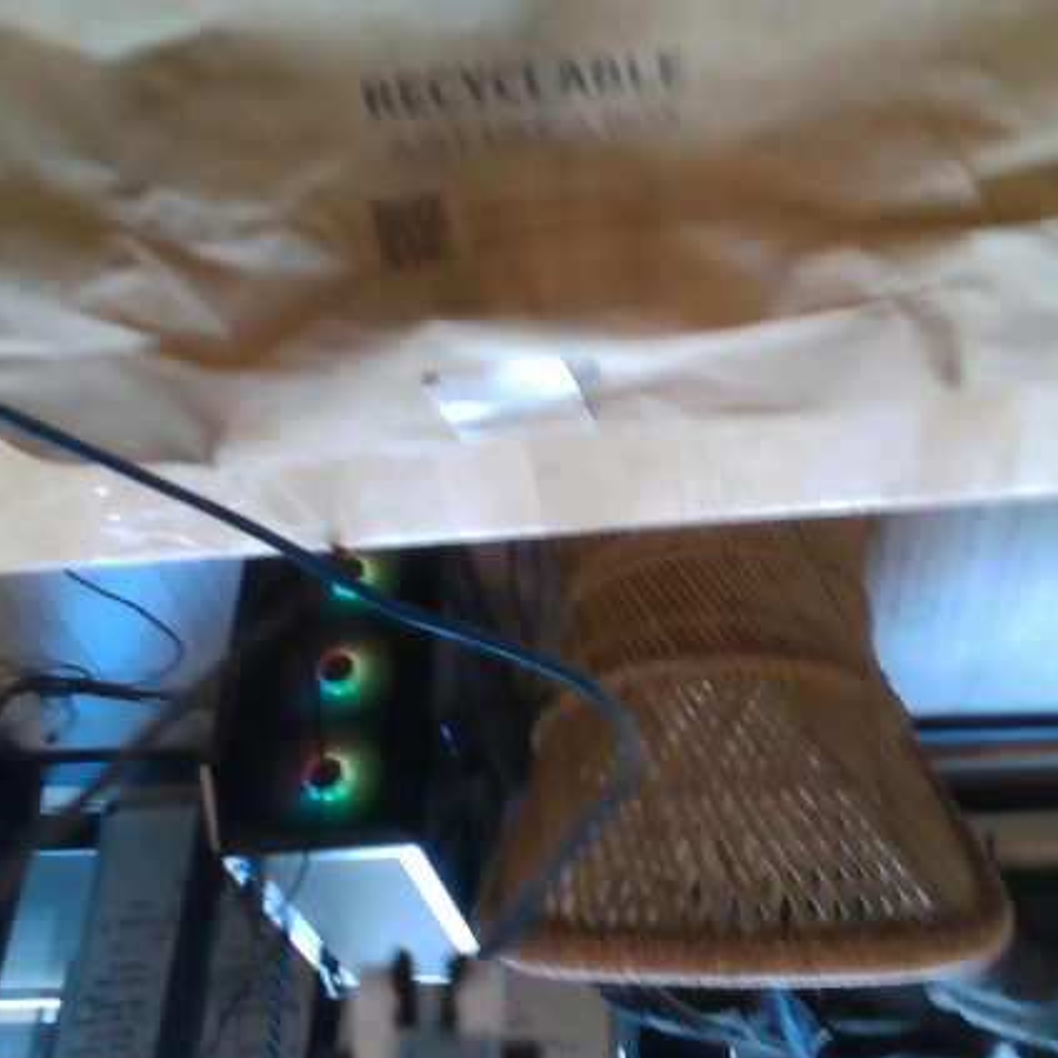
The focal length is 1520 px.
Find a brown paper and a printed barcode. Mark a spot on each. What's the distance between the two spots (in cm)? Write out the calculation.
Brown paper: pixel (166, 223), depth ≈ 47.5 cm
Printed barcode: pixel (411, 223), depth ≈ 47.2 cm
Gap across the image ≈ 7.6 cm
Depth gap = 47.5 - 47.2 = 0.3 cm
Total distance = √(gap across the image² + depth gap²) = √(7.6² + 0.3²) = 7.6 cm
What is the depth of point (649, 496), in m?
0.70
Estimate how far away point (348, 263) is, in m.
0.48
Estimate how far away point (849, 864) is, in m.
1.41
